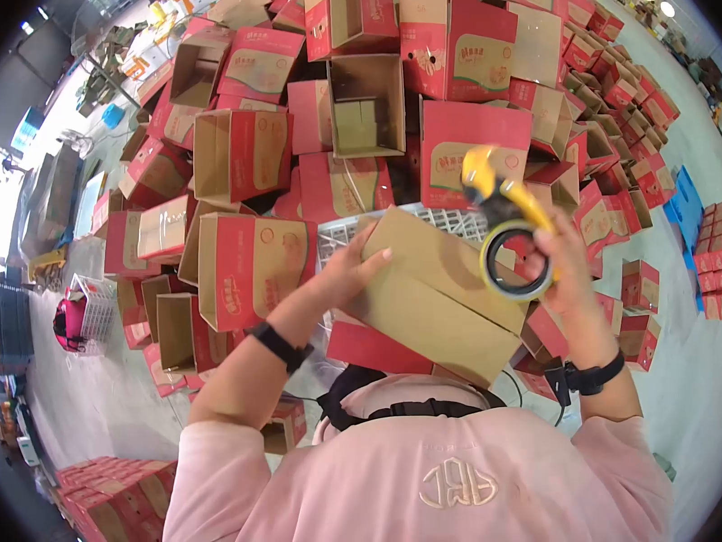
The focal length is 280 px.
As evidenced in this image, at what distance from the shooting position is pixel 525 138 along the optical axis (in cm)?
51.2

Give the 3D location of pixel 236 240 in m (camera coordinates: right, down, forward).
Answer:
(-0.275, -0.068, 0.569)

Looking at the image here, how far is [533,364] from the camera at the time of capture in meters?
1.07

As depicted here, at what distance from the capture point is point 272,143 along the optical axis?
761 mm

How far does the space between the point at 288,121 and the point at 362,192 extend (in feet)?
1.15

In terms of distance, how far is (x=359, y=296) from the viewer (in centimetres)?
38.0

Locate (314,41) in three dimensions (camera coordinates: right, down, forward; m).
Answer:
(-0.153, -0.728, 0.646)

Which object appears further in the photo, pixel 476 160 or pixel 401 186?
pixel 401 186

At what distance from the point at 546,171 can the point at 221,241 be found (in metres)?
0.96

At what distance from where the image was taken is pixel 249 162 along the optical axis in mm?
694

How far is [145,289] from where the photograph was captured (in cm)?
88.7

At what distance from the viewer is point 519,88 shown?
1.896ft

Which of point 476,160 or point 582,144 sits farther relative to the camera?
point 582,144

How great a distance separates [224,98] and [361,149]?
568 millimetres

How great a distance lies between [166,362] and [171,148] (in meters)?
0.84

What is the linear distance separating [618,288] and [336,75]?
196.3cm

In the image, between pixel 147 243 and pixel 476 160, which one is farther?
pixel 147 243

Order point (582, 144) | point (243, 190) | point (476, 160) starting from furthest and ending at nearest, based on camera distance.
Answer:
point (582, 144) > point (243, 190) > point (476, 160)

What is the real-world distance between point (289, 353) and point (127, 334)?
1.55 metres

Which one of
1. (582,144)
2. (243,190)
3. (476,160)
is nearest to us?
(476,160)

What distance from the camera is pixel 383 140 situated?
2.904 ft

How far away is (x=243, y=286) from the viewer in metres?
0.59

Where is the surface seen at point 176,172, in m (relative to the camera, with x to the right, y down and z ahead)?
(-0.809, -0.434, 0.963)
